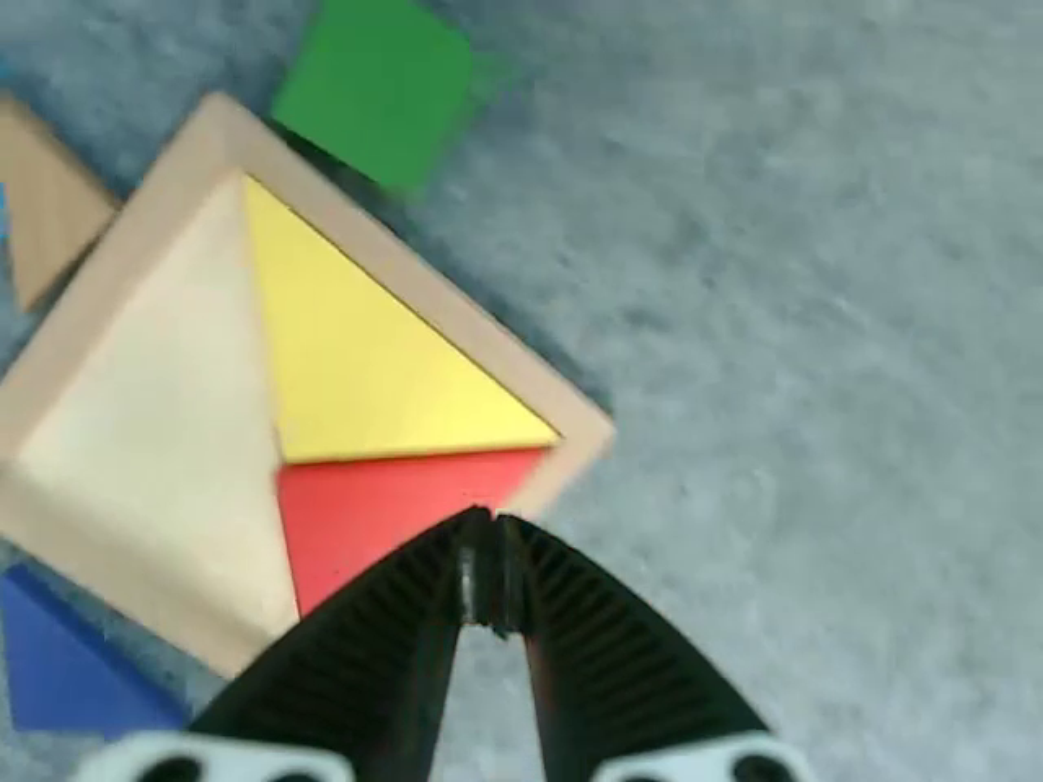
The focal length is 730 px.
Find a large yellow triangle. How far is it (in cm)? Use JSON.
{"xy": [370, 383], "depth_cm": 17.6}
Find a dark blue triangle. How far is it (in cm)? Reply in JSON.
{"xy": [70, 683], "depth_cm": 19.7}
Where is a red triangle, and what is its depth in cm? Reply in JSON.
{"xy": [349, 512], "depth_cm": 18.4}
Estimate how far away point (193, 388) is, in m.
0.182
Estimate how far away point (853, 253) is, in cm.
18.3
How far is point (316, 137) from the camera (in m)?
0.160
